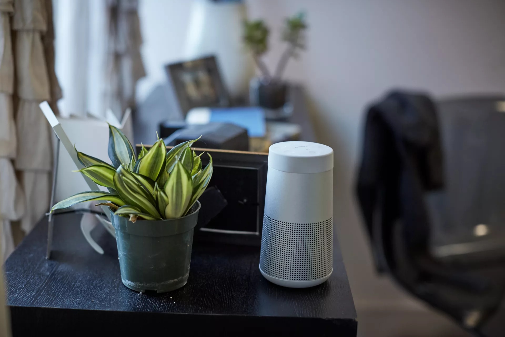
**how wide would u say the perforated speaker mesh at <297, 249> is
No need to be exact.**
91mm, roughly.

**Hey, how wide's the white cylindrical bluetooth speaker at <298, 215>? No need to be exact.**
Best guess: 86mm.

**What's the real length of the white cylindrical bluetooth speaker at <298, 215>, longest dimension? No need to be exact.**
I'd guess 185mm.

